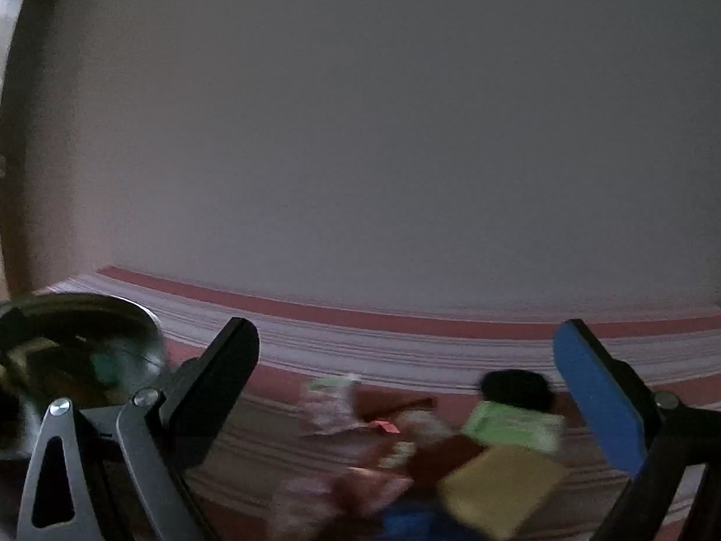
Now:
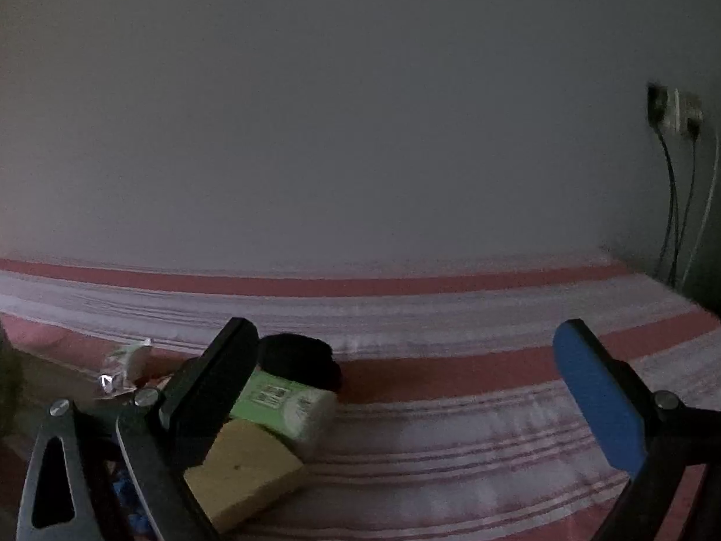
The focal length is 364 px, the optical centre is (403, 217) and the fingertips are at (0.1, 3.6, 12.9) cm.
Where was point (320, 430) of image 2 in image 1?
[566, 448]
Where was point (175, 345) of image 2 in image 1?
[378, 380]
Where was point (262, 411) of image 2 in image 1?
[517, 435]
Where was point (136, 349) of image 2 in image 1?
[348, 384]
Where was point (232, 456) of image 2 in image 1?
[516, 474]
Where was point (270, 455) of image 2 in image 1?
[541, 470]
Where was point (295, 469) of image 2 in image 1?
[559, 479]
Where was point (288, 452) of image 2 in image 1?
[556, 466]
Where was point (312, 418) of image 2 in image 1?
[561, 438]
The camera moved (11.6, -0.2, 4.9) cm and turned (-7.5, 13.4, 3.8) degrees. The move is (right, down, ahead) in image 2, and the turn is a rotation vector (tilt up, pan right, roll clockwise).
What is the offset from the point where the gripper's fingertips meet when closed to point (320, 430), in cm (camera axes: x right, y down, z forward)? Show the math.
In image 1: (566, 448)
Lens distortion: too large to triangulate
Estimated depth: about 18.7 cm
Right of the camera: about -5.0 cm
Down from the camera: about 12.8 cm
Offset = (right, down, depth) - fingertips = (-5.0, 12.8, 18.7) - (0.1, 3.6, 12.9) = (-5.1, 9.2, 5.8) cm
Is that point where the fingertips would close? no
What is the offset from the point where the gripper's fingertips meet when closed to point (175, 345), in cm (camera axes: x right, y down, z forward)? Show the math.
In image 1: (378, 380)
Lens distortion: too large to triangulate
Estimated depth: about 26.7 cm
Right of the camera: about -20.6 cm
Down from the camera: about 11.6 cm
Offset = (right, down, depth) - fingertips = (-20.6, 11.6, 26.7) - (0.1, 3.6, 12.9) = (-20.7, 8.0, 13.8) cm
Is that point where the fingertips would close? no
